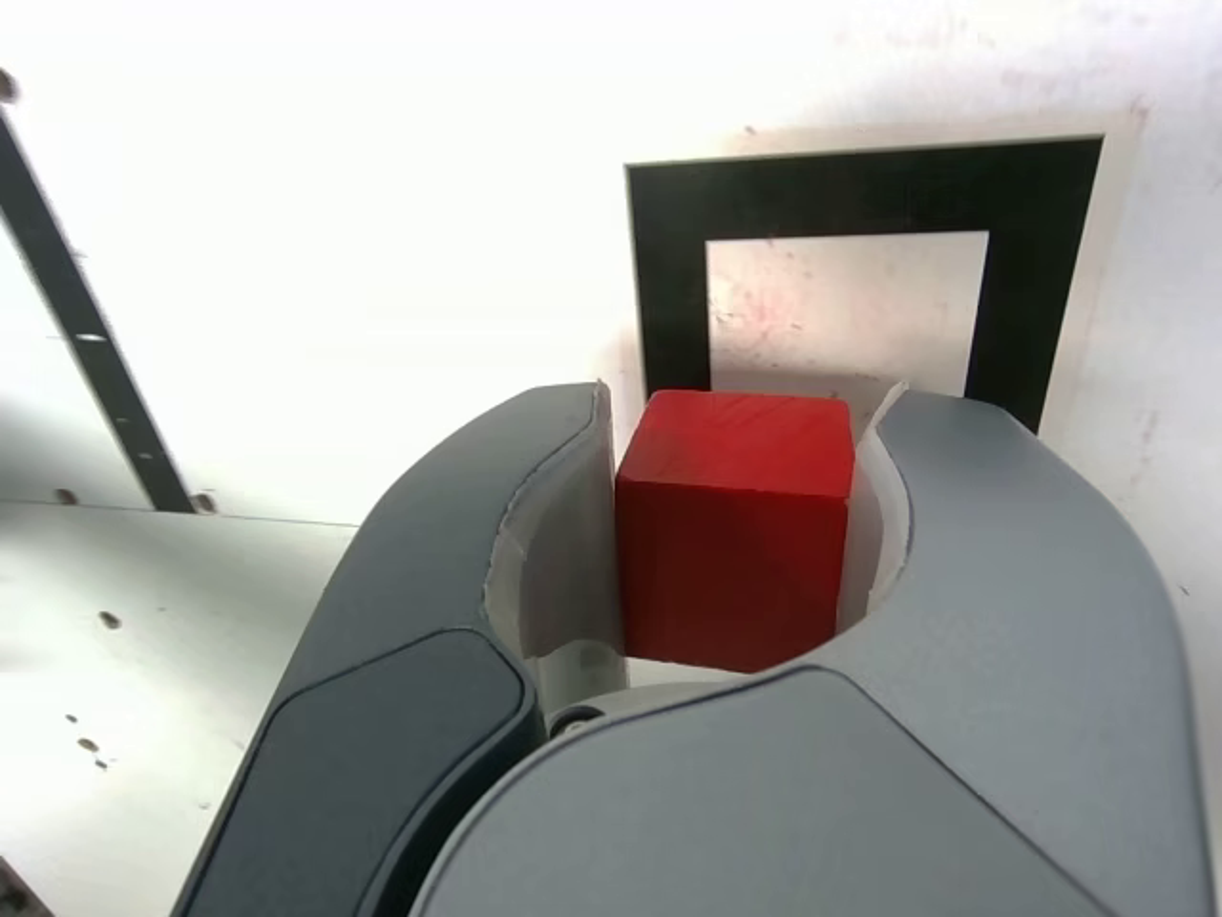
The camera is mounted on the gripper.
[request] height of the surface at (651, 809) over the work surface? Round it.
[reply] It's 14 centimeters up.
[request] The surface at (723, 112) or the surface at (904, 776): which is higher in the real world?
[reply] The surface at (904, 776) is higher.
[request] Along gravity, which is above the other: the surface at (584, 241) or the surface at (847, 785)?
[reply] It's the surface at (847, 785).
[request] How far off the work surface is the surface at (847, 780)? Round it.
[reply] It's 14 centimeters up.
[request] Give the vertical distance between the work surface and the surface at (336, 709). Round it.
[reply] Its height is 14 centimeters.
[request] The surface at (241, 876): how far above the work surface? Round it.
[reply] Its height is 15 centimeters.
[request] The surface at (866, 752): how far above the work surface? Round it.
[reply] Its height is 14 centimeters.
